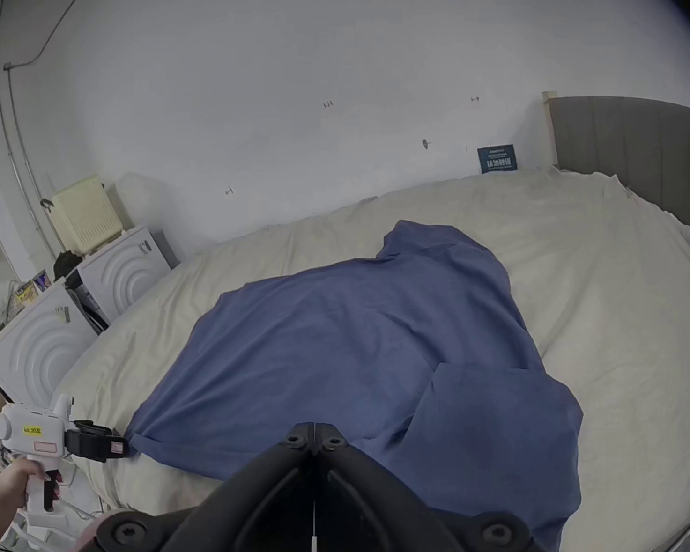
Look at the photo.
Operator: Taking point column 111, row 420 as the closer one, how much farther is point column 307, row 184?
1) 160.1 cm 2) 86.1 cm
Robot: 2) 86.1 cm
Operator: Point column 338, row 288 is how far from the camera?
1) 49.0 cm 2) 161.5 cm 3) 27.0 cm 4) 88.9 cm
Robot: 1) 49.0 cm
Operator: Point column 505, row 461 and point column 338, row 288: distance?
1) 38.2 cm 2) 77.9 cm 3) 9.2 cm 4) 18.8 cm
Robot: 1) 38.2 cm
